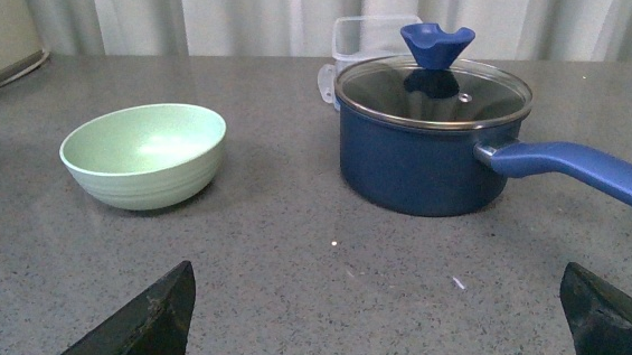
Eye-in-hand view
- Where's the green bowl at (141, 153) relative to the claw, left or right?
- left
- What's the forward offset of the green bowl from the fingertips along the tool axis?
- approximately 0.313 metres
